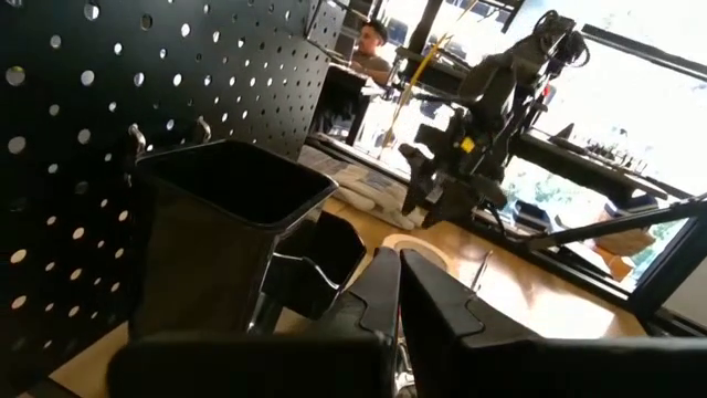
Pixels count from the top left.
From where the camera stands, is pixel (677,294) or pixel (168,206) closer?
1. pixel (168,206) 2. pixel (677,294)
1
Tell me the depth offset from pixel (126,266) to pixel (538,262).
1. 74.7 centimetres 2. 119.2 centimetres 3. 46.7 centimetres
3
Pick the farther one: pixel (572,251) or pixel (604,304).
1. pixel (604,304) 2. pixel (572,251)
2
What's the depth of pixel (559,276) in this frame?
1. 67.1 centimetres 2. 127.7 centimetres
1
